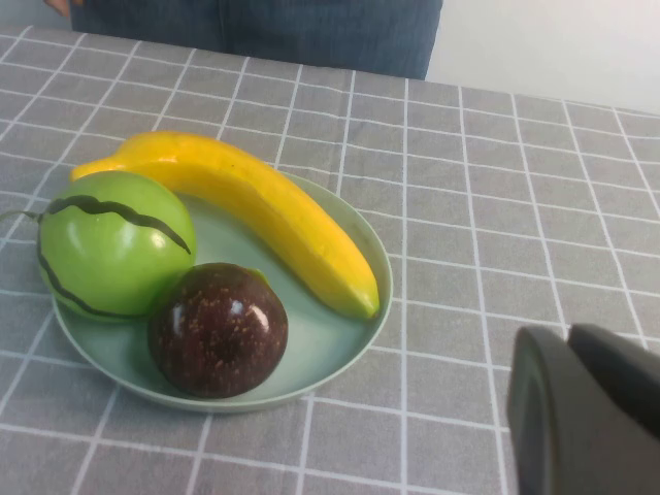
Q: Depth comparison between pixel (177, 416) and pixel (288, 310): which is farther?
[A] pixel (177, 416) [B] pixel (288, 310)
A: B
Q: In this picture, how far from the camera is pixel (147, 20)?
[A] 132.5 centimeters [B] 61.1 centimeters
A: B
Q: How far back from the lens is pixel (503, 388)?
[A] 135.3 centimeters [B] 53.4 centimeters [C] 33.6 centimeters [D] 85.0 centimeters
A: C
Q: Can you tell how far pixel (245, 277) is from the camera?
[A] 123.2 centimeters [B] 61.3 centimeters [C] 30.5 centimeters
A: C
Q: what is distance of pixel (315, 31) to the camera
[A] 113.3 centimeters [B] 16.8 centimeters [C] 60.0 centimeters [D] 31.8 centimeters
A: C
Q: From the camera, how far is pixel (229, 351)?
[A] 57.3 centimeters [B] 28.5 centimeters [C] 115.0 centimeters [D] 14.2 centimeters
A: B
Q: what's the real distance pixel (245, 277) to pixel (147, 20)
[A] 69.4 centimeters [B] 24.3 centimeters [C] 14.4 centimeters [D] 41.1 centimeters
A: D
